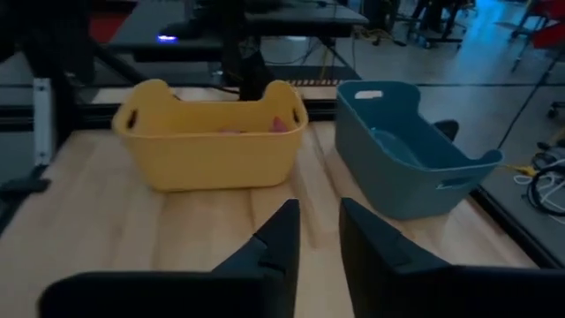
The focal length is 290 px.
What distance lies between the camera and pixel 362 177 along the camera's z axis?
18.85 inches

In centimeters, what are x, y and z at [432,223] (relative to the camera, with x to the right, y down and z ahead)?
(23.2, 10.1, 45.2)

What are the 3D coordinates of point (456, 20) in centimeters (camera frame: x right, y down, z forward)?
(277.1, -225.2, 459.8)

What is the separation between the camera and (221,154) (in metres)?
0.417

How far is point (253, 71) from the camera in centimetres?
55.8

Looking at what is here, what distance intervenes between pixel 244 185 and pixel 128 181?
0.192 m

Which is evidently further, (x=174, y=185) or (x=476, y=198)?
(x=476, y=198)

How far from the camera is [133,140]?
387 mm

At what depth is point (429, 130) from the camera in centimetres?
55.1

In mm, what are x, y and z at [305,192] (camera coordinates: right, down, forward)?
(35, 53, 484)

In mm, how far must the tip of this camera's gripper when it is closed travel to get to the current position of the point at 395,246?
44

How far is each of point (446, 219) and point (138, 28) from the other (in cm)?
97.5

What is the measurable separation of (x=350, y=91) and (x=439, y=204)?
0.269m

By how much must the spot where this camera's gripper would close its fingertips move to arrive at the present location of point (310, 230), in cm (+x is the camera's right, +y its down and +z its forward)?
(2.6, 8.5, 31.2)

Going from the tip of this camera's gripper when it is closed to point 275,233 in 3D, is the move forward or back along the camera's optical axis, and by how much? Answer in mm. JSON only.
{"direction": "back", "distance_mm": 33}

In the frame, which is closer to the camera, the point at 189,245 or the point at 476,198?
the point at 189,245

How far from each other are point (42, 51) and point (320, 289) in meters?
0.384

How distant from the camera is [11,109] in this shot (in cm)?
56.2

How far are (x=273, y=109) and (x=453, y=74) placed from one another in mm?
3700

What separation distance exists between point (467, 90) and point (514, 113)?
1.699 ft

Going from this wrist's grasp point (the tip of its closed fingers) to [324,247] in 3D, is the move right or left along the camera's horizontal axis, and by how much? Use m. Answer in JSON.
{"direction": "right", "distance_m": 0.044}

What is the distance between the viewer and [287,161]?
45.0 centimetres

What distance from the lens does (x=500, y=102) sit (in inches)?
116.68

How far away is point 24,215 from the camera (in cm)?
40.2

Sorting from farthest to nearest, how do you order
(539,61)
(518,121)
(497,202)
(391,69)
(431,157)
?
(539,61) > (391,69) > (518,121) > (431,157) > (497,202)

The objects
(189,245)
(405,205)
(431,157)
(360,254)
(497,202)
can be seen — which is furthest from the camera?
(431,157)

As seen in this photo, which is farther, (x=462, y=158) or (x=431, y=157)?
(x=431, y=157)
